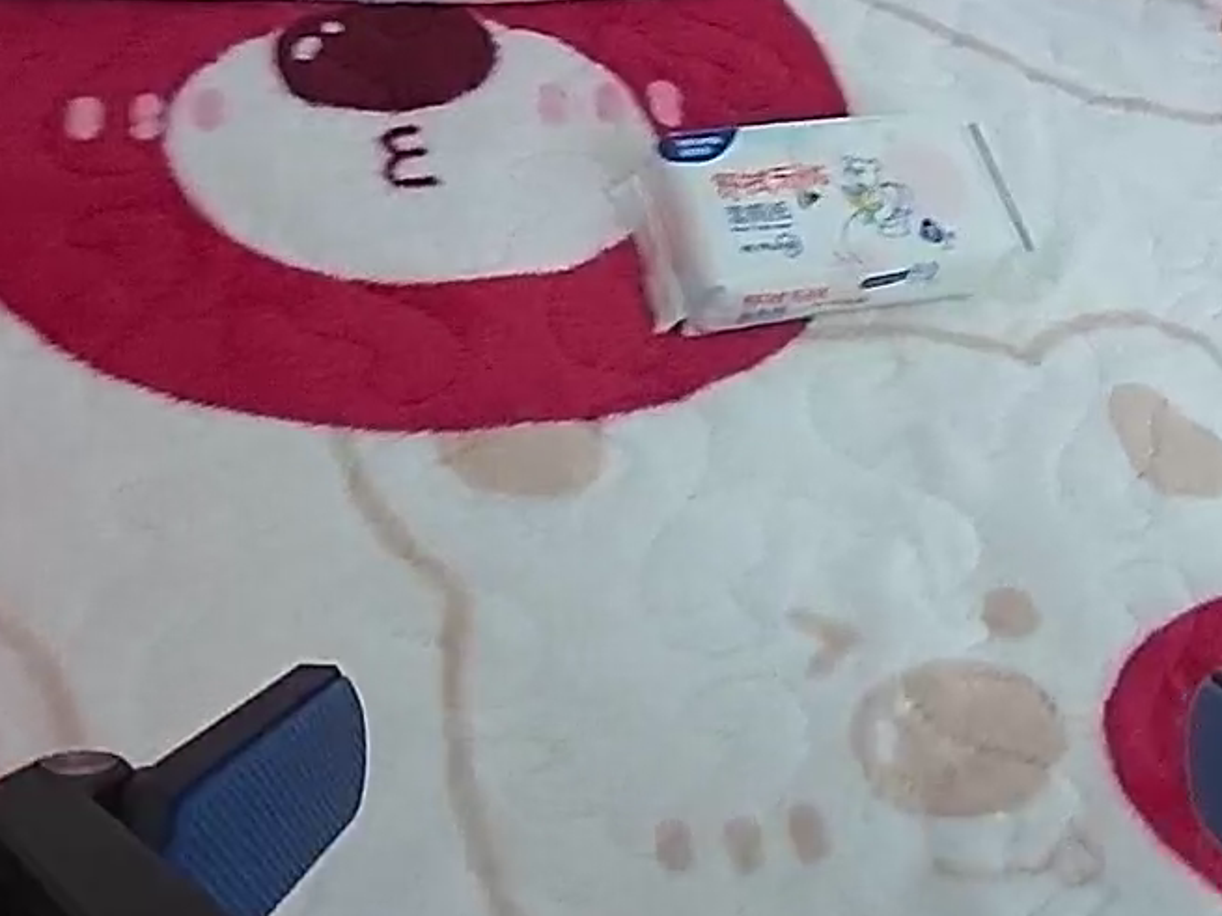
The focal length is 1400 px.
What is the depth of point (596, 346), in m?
0.305
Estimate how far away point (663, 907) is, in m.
0.251
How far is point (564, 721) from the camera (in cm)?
26.3
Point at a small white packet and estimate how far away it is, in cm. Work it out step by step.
Pixel: (821, 213)
Endpoints: (638, 239), (1010, 192)
Size in the image = √((1010 - 638)² + (239 - 192)²) = 375 px
True size ≈ 9.1 cm
Depth = focal length × true size / size in the image = 1400 × 9.1 / 375 = 34.0 cm
